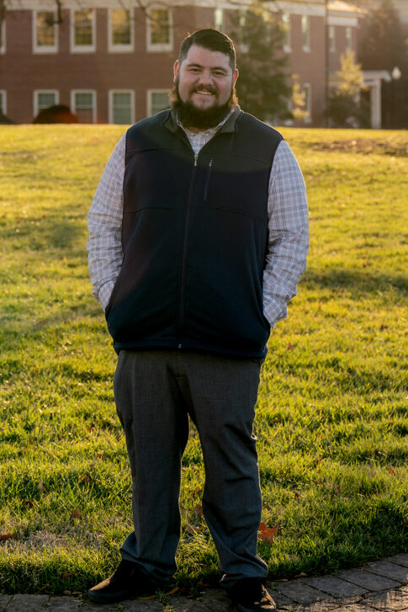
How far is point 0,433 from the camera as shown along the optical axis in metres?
6.30

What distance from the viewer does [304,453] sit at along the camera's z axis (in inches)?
236

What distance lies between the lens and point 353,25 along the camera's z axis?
65.2 m

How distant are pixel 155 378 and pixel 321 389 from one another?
10.2 ft

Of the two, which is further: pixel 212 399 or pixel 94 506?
pixel 94 506

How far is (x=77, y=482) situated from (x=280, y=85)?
43058mm

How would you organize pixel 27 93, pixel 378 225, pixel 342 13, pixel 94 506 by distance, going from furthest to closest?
pixel 342 13
pixel 27 93
pixel 378 225
pixel 94 506

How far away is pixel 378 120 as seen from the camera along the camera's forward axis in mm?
66115

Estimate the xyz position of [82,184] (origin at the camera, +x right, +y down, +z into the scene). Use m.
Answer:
(-1.85, -1.84, 16.65)

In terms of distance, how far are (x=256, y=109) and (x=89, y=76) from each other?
8.38 metres

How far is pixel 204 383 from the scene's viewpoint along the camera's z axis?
4.11 m

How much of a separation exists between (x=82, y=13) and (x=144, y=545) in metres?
47.9

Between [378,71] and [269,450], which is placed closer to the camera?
[269,450]

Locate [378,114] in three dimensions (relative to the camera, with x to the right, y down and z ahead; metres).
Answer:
(10.67, -11.70, 66.78)

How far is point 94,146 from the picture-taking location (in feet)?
69.0

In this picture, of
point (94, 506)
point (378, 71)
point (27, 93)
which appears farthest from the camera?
point (378, 71)

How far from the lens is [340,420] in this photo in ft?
21.5

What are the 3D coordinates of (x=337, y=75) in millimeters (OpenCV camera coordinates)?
(7518, -12954, 61225)

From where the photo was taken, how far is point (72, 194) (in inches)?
623

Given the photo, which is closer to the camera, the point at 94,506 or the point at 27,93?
the point at 94,506

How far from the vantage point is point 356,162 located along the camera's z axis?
19.3 m

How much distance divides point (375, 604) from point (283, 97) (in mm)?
45637

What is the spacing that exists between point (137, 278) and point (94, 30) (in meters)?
47.6
